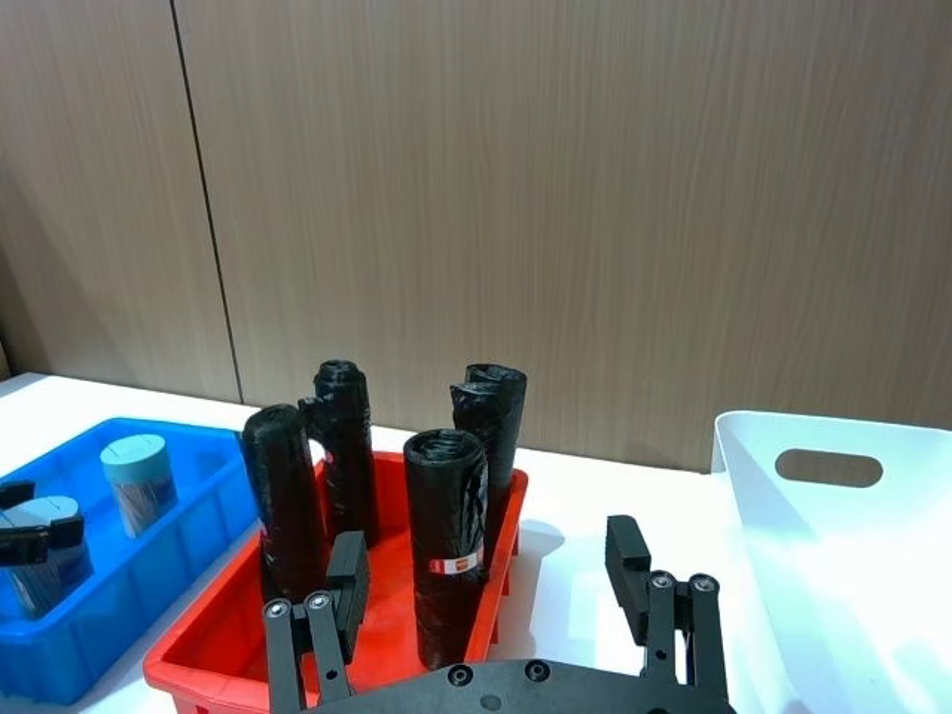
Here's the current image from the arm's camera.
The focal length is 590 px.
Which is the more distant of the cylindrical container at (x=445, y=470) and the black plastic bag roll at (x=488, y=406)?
the black plastic bag roll
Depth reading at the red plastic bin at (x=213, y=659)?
349 millimeters
